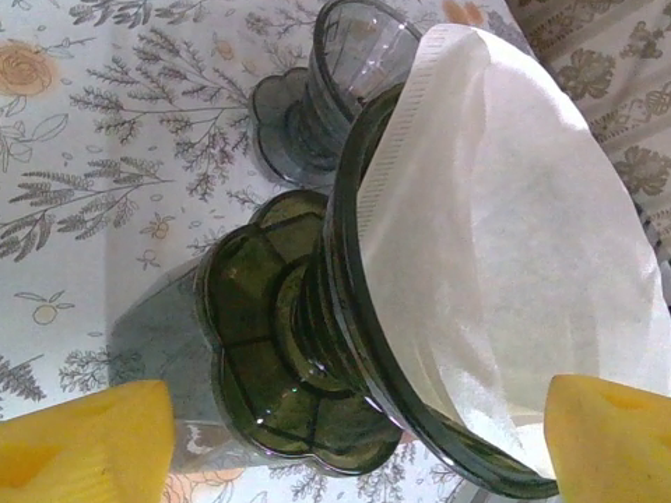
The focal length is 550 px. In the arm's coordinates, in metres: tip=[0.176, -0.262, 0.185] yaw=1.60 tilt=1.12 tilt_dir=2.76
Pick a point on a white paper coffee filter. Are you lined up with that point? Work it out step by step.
White paper coffee filter: at (512, 245)
Spot straight below the gripper: (77, 466)
Error right in the picture: about 0.072 m
Error up in the picture: about 0.055 m
Picture right, in the arm's axes = (cos(yaw), sin(yaw)) = (cos(1.60), sin(1.60)) = (-0.029, 1.000)
Picture up, in the arm's axes = (-sin(yaw), cos(yaw)) = (-1.000, -0.029)
Move = error right * picture right + error up * picture up = 0.072 * (-0.029, 1.000) + 0.055 * (-1.000, -0.029) = (-0.057, 0.070) m
Target = tip + move = (0.176, -0.262) + (-0.057, 0.070) = (0.119, -0.192) m
Distance to move = sqrt((-0.057)^2 + 0.070^2) = 0.090 m
Lined up (within 0.02 m)? 0.090 >= 0.02, so no
